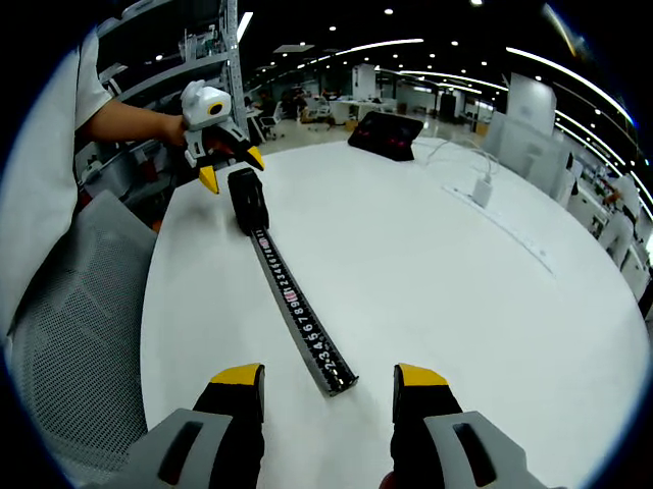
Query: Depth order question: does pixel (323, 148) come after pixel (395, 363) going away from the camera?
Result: Yes
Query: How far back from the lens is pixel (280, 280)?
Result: 219 millimeters
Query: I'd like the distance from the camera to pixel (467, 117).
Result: 3708 millimeters
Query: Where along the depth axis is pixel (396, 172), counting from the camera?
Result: 422 millimeters
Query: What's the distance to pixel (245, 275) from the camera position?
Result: 237 millimeters
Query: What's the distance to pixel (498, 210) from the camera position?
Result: 328 millimeters
